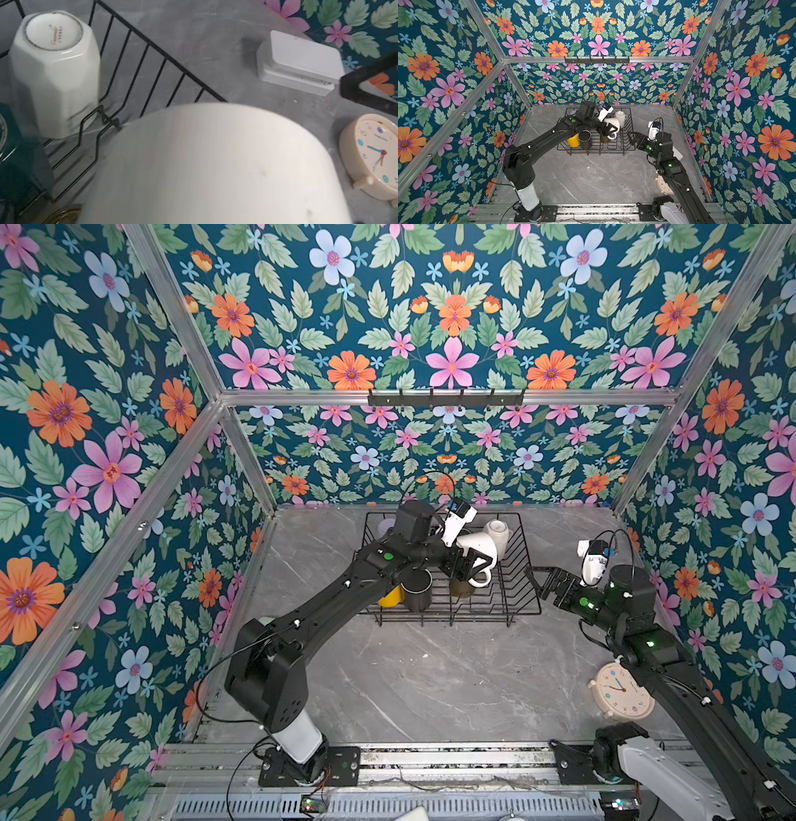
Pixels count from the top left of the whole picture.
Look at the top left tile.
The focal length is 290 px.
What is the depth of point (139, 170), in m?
0.07
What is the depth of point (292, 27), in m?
0.61
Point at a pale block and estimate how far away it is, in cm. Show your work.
Location: (299, 62)
Endpoints: (292, 88), (306, 40)
Span in pixels = √((306 - 292)² + (88 - 40)²) = 50 px
True span ≈ 8.3 cm
Depth = focal length × true span / span in pixels = 290 × 8.3 / 50 = 48.1 cm
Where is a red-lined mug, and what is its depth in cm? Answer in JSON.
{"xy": [213, 216], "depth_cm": 5.9}
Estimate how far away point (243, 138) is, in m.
0.07
